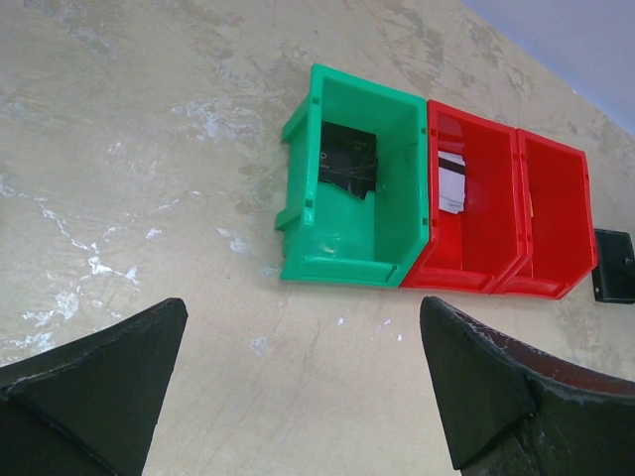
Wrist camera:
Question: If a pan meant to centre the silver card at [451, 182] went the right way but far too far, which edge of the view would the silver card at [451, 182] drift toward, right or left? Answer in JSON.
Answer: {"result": "left"}

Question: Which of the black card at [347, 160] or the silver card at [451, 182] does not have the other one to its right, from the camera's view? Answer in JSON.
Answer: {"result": "the silver card"}

